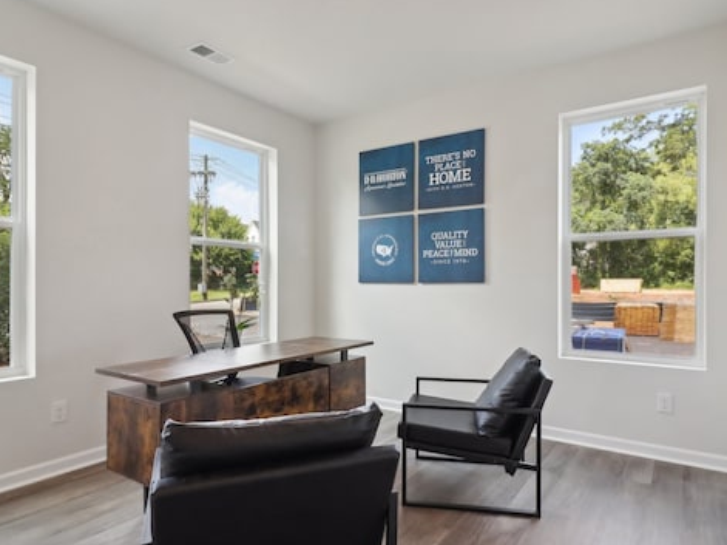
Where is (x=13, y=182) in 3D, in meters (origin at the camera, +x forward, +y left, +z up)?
(3.01, 2.12, 0.54)

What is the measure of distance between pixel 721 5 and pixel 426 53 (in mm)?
1810

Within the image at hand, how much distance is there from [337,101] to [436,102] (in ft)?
2.97

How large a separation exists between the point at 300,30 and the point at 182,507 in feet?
9.79

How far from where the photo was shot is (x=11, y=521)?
7.98 feet

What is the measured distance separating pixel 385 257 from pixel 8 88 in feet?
9.68

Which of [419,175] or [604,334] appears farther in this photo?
[419,175]

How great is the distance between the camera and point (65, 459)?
306cm

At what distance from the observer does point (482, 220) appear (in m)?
3.96

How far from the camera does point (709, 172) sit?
305 centimetres

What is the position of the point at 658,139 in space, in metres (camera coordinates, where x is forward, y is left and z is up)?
(3.31, -2.07, 0.93)

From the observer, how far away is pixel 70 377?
10.2 ft

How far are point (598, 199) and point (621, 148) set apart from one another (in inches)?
15.3

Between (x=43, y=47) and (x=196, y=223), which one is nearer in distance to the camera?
(x=43, y=47)

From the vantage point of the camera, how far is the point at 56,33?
313 cm

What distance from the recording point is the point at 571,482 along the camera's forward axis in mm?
2792

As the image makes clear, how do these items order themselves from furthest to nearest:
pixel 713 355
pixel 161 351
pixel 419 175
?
1. pixel 419 175
2. pixel 161 351
3. pixel 713 355

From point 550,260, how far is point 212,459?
303 cm

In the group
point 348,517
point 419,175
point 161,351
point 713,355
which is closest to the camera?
point 348,517

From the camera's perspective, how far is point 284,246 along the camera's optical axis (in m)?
4.75

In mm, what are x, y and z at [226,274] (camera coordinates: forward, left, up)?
(4281, 1208, -20)

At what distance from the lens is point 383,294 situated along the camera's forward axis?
4.56m
